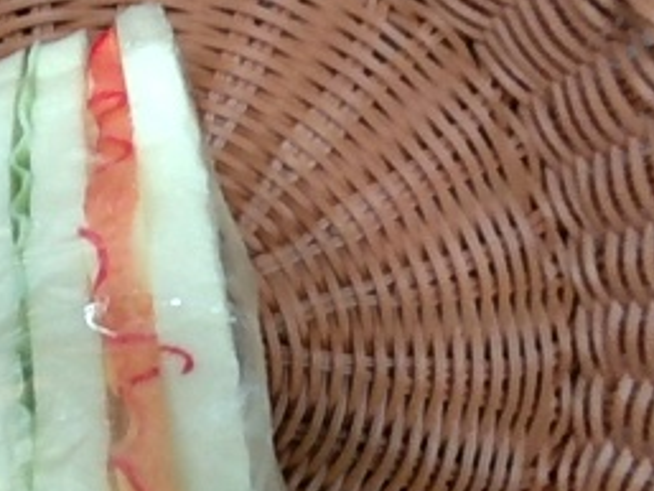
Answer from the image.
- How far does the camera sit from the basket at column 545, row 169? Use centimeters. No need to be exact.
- 25 cm
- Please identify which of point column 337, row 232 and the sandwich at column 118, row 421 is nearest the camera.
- the sandwich at column 118, row 421
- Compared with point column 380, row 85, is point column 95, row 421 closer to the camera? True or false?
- true
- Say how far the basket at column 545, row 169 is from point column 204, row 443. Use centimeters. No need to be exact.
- 13 cm
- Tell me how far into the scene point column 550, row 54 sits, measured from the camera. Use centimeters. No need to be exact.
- 23 cm
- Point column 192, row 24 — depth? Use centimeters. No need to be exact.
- 23 cm
